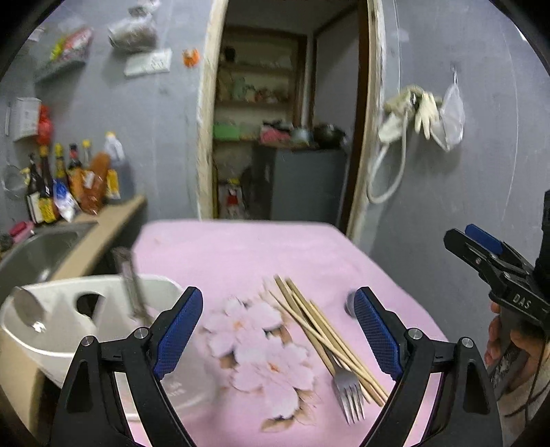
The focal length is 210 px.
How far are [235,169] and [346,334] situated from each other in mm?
1930

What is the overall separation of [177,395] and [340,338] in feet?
0.64

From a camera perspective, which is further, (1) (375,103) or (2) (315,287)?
(1) (375,103)

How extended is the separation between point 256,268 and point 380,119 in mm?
865

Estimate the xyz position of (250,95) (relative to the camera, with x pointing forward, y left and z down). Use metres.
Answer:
(1.691, 0.241, -1.301)

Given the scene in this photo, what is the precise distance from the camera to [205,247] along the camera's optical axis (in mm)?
385

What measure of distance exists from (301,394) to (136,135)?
0.82 metres

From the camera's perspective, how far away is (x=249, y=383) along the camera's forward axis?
0.17m

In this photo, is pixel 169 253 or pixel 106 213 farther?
pixel 106 213

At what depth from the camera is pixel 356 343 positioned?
22.4 cm

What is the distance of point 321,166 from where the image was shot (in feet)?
4.00

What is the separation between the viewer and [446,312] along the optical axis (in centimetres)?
58.1

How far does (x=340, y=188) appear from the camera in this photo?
1.33 meters

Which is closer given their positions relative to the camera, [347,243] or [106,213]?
[347,243]

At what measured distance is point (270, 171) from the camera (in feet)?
3.90

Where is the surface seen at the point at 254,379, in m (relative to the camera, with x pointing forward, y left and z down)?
(0.177, 0.022, 0.150)

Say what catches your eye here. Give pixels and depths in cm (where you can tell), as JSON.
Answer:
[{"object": "white utensil holder", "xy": [69, 330]}, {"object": "pink tabletop", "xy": [241, 248], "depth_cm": 39.7}, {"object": "metal fork", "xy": [349, 395], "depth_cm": 15.7}]

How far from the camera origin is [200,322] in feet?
0.79
